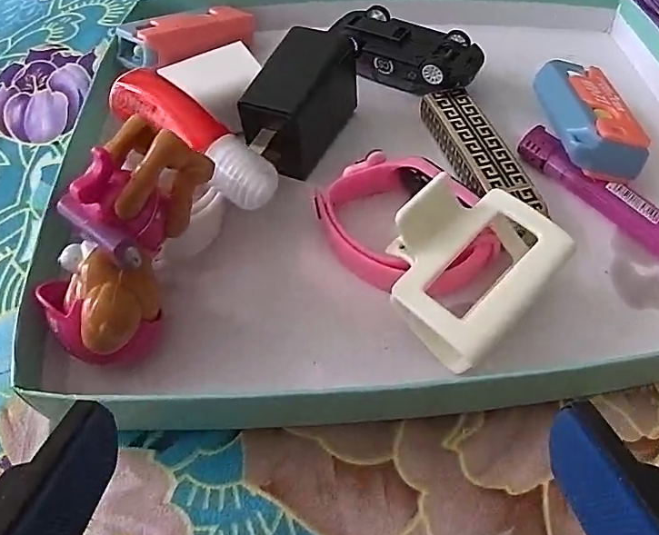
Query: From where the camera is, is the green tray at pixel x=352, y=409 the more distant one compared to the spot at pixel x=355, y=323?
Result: No
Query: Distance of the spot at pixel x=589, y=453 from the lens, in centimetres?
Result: Approx. 9.0 cm
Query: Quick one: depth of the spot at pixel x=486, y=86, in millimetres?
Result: Approx. 260 mm
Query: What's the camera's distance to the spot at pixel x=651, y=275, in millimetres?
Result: Approx. 194 mm
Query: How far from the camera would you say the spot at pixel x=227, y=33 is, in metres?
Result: Approx. 0.258 m
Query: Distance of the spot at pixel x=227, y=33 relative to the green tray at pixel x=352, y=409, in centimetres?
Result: Approx. 19.7 cm
